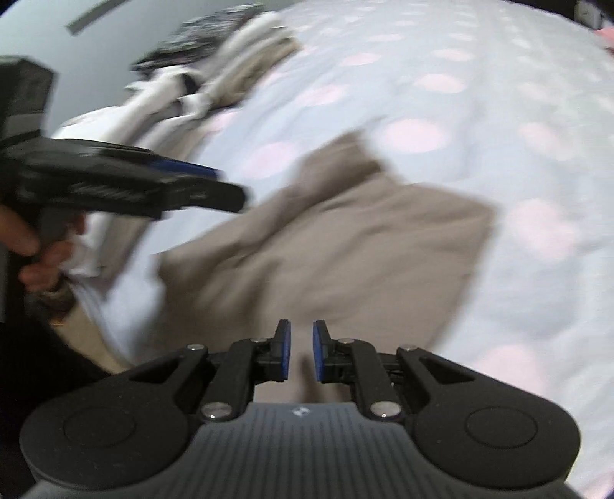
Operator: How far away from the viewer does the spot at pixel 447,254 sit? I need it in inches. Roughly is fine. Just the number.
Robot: 8
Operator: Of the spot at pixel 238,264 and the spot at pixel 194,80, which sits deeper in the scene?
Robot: spot at pixel 194,80
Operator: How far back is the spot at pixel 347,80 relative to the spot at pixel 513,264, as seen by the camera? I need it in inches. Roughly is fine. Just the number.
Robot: 8
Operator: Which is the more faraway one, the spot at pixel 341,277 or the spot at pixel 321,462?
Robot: spot at pixel 341,277
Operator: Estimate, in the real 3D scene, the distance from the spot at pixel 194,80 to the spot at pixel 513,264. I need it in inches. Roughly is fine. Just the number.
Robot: 19
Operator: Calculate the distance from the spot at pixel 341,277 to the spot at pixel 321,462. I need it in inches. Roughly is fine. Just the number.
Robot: 7
